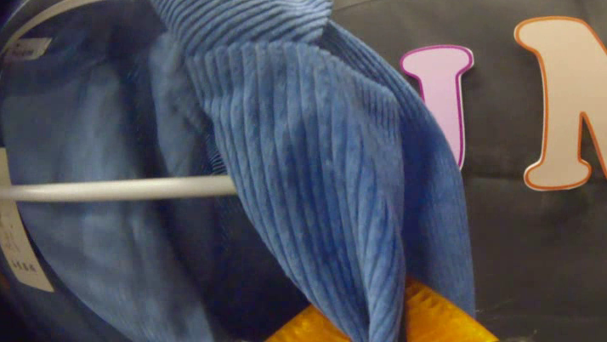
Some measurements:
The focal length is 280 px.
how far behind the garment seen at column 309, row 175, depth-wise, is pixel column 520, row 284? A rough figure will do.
252 mm behind.
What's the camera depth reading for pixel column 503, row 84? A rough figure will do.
Close to 298 mm.
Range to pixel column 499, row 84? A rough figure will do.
It's about 303 mm away.
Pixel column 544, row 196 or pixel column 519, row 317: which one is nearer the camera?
Pixel column 544, row 196 is closest.
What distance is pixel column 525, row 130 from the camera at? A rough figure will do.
About 292 mm.
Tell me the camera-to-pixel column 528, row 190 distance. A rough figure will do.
The depth is 310 mm.
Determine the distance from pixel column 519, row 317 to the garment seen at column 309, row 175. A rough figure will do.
Just about 592 mm.
